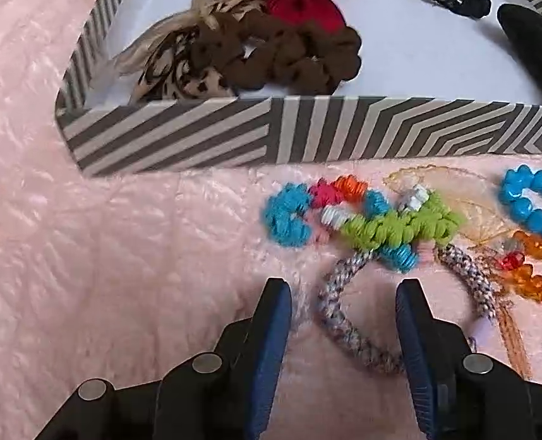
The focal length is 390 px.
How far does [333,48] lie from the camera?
6.61 inches

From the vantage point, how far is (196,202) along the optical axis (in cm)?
14.3

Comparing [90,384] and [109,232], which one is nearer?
[90,384]

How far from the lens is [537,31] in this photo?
18.9cm

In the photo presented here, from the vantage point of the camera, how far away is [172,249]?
0.131 metres

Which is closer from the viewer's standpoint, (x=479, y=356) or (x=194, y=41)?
(x=479, y=356)

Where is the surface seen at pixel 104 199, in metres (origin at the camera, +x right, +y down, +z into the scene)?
(-0.065, -0.007, 0.141)

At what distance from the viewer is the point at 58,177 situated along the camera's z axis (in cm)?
14.5

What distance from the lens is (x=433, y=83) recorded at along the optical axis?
0.190 meters

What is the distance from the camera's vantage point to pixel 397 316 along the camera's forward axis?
0.109 metres

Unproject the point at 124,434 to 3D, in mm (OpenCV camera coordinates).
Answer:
(-34, 47, 73)

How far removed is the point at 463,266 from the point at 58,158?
0.169 m

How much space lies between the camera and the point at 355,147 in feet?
0.487

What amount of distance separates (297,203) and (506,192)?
0.090 meters

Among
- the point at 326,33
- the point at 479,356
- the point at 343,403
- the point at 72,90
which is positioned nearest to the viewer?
the point at 479,356

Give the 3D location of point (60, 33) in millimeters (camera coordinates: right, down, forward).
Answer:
(-135, -108, 195)

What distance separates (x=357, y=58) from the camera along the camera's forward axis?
169 mm

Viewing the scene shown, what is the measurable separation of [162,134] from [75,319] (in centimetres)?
6.9

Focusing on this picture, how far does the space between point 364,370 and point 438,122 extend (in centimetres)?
9.6

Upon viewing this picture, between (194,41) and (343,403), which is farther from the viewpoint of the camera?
(194,41)

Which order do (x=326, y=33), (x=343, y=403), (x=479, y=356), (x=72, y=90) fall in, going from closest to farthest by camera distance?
(x=479, y=356) → (x=343, y=403) → (x=72, y=90) → (x=326, y=33)

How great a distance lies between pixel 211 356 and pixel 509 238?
0.401ft

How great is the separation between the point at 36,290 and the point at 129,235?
41 mm
